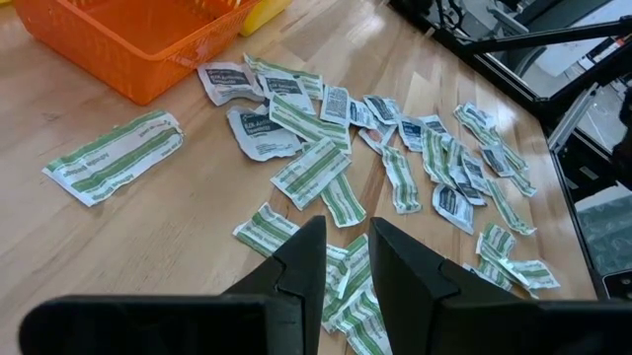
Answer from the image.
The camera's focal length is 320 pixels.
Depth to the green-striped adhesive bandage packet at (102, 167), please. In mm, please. Approx. 197 millimetres
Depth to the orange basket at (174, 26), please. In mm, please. Approx. 296 millimetres
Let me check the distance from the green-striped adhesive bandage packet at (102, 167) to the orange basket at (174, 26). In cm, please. Approx. 16.8 centimetres
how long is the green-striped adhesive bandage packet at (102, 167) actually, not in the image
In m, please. Approx. 0.081 metres
